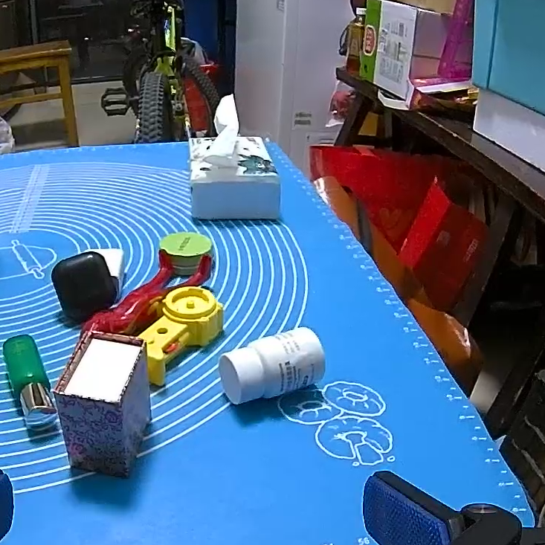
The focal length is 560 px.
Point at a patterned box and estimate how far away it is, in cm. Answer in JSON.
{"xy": [104, 407], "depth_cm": 27.6}
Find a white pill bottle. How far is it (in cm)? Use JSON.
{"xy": [271, 366], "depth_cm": 33.7}
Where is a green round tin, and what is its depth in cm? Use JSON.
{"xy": [187, 252], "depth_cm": 47.3}
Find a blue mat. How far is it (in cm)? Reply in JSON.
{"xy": [238, 496], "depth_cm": 29.7}
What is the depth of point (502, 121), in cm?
79.3
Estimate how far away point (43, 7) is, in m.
2.775
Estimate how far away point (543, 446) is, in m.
0.648
